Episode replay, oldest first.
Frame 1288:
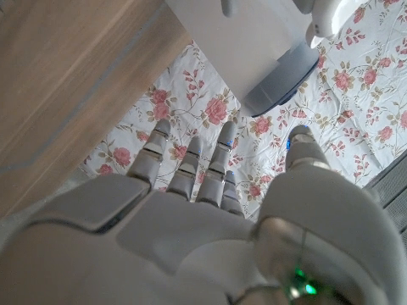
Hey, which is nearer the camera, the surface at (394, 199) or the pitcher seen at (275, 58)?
pitcher seen at (275, 58)
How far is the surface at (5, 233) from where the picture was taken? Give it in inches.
21.4
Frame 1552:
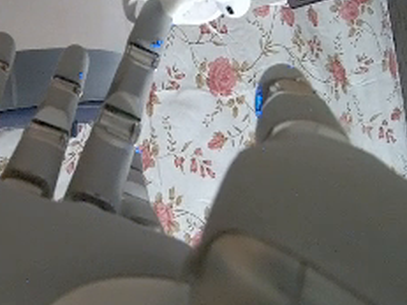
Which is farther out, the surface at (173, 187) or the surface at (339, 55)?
surface at (339, 55)
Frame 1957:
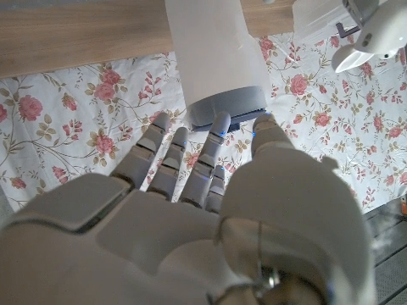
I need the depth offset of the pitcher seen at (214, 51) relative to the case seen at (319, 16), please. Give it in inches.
-7.7
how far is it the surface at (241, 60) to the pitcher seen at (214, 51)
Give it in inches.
1.9
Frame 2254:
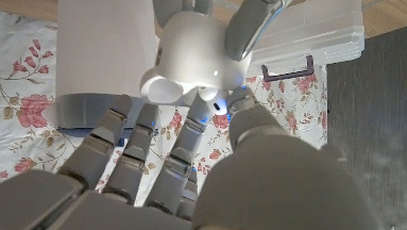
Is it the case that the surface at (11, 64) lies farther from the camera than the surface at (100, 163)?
yes
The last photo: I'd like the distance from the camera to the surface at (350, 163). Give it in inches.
75.5
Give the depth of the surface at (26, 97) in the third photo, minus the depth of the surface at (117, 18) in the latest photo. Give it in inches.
9.1
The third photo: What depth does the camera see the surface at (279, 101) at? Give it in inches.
30.9
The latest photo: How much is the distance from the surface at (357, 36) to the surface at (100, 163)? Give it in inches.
22.2
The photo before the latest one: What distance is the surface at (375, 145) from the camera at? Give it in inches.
35.9
